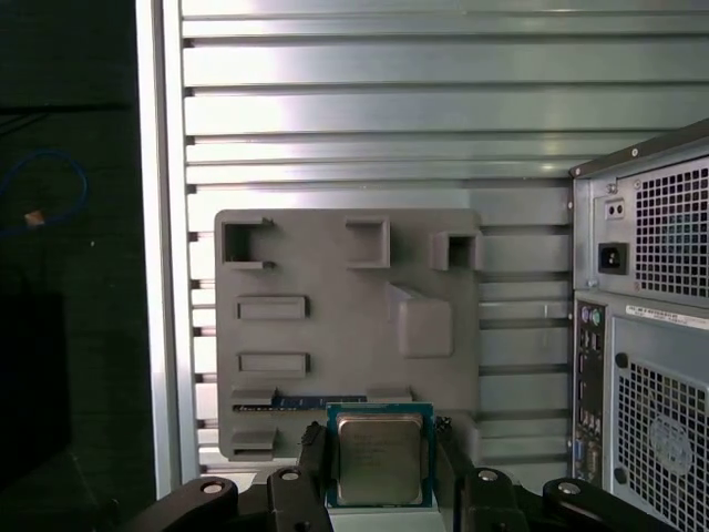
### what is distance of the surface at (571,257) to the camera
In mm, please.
370 millimetres

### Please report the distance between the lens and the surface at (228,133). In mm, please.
362 millimetres

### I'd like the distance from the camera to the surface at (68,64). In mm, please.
1182 millimetres

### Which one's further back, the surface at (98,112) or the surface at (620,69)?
the surface at (98,112)

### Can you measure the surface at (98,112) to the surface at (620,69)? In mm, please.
1269 millimetres

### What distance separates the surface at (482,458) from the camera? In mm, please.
378 millimetres

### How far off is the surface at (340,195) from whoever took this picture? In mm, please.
365 millimetres

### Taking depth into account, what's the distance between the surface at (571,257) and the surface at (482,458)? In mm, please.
189 millimetres

